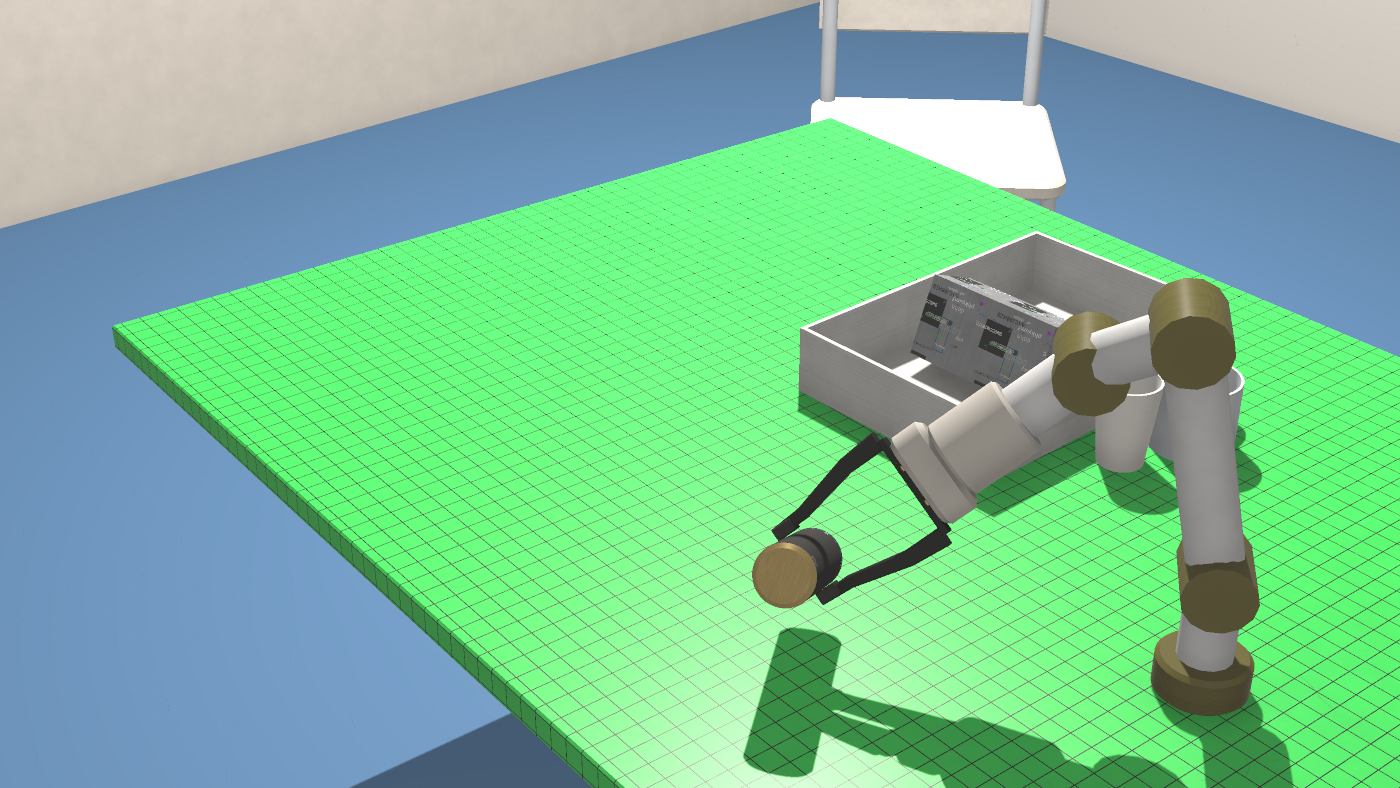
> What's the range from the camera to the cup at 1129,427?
5.9 ft
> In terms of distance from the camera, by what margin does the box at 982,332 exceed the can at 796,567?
1.5 ft
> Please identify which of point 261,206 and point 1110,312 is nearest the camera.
point 1110,312
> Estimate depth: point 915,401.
6.0 ft
